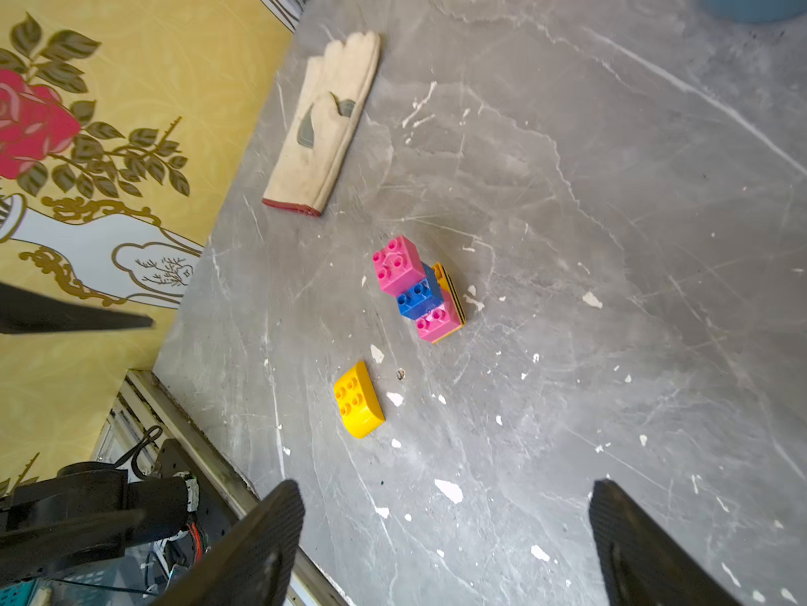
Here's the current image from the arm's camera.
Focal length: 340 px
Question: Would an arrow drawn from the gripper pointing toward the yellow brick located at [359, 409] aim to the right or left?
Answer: Left

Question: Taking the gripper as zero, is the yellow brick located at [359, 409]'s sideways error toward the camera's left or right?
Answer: Left

